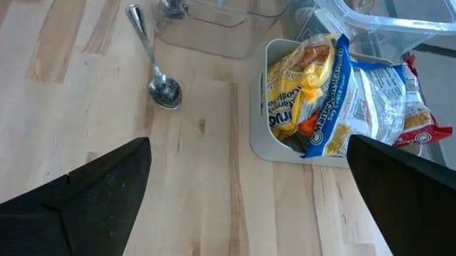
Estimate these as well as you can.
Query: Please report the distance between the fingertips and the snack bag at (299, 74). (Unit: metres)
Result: 0.22
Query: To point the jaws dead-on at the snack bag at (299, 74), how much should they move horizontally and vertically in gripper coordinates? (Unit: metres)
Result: right: 0.07, down: 0.02
